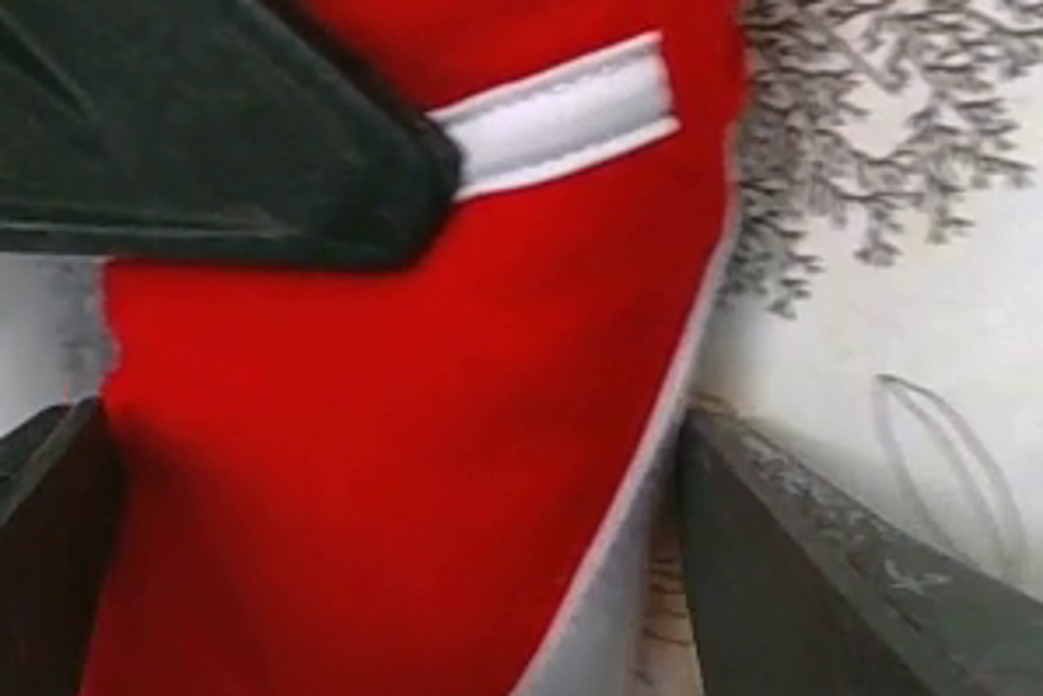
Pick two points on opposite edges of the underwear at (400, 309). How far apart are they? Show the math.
Actual size ≈ 5.8 cm
Endpoints: (103, 298), (704, 322)
Size in the image = √((704 − 103)² + (322 − 298)²) = 601 px
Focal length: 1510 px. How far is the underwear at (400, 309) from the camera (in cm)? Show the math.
Depth = focal length × actual size ÷ size in the image = 1510 × 5.8 ÷ 601 = 14.6 cm
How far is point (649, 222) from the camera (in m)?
0.133
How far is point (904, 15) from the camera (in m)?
0.139
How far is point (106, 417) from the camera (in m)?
0.146
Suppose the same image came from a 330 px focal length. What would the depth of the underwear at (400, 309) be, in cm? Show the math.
Depth = focal length × actual size ÷ size in the image = 330 × 5.8 ÷ 601 = 3.2 cm
